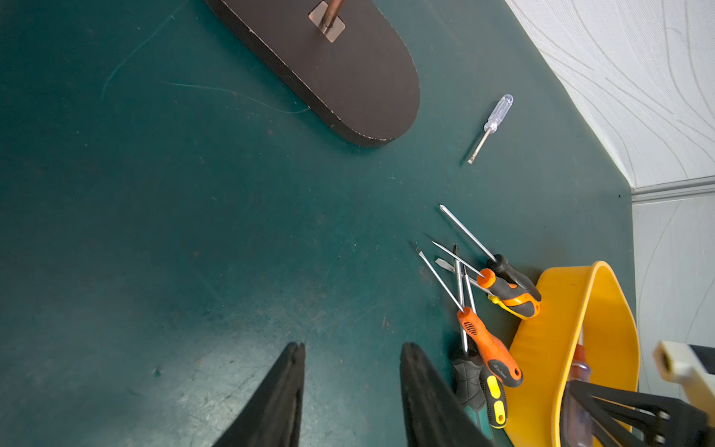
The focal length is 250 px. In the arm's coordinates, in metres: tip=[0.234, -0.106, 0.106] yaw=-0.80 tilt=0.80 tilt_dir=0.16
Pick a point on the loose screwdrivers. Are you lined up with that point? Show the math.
Loose screwdrivers: pixel (489, 348)
Where the gripper would land if lowered vertically: (284, 313)
Error right in the image: about 0.184 m
Error up in the image: about -0.042 m
Image right, in the arm's axes = (cos(yaw), sin(yaw)) = (cos(-0.80), sin(-0.80)) = (0.697, -0.717)
Image up, in the arm's axes = (-sin(yaw), cos(yaw)) = (0.717, 0.697)
Move = error right * image right + error up * image up = 0.184 * (0.697, -0.717) + (-0.042) * (0.717, 0.697) = (0.098, -0.161) m
Goal = tip + move = (0.234, -0.106) + (0.098, -0.161) = (0.332, -0.267) m
Length of the move = sqrt(0.098^2 + (-0.161)^2) = 0.188 m
Lined up (within 0.02 m)? 0.188 >= 0.02, so no
